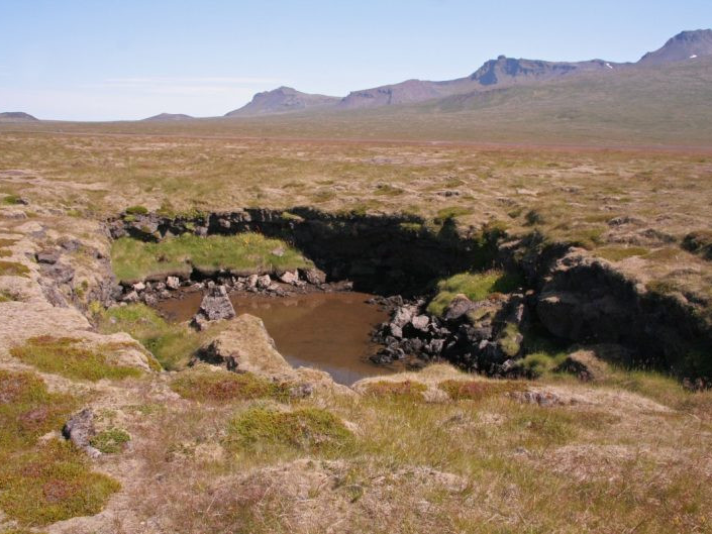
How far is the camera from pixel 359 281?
156ft

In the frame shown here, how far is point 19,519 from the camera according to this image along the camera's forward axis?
9.69 metres

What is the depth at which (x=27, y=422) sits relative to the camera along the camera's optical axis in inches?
521

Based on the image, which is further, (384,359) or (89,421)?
(384,359)

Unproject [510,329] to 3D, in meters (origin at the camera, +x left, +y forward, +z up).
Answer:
(-8.83, 30.63, -3.58)

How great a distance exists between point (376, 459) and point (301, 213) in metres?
40.1

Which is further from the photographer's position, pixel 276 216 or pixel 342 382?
pixel 276 216

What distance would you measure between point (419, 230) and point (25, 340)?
32115 mm

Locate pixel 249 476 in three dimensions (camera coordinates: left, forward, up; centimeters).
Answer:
(214, 1086, -425)

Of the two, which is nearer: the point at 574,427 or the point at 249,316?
the point at 574,427

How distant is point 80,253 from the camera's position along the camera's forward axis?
37.2 m

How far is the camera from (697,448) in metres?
14.6

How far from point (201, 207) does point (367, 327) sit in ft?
71.4

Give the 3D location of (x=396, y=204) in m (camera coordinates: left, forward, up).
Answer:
(-3.70, 49.11, 5.73)

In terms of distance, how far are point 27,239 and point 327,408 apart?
91.8 ft

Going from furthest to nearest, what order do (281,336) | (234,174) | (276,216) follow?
(234,174) → (276,216) → (281,336)

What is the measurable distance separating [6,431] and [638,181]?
62908 mm

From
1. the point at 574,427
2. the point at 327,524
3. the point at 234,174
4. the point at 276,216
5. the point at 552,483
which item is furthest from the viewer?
the point at 234,174

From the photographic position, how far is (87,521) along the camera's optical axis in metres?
9.82

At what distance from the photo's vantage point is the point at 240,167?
71.1 metres

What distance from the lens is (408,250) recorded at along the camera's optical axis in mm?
46823

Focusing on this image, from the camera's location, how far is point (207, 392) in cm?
1641

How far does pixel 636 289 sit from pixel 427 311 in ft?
47.9
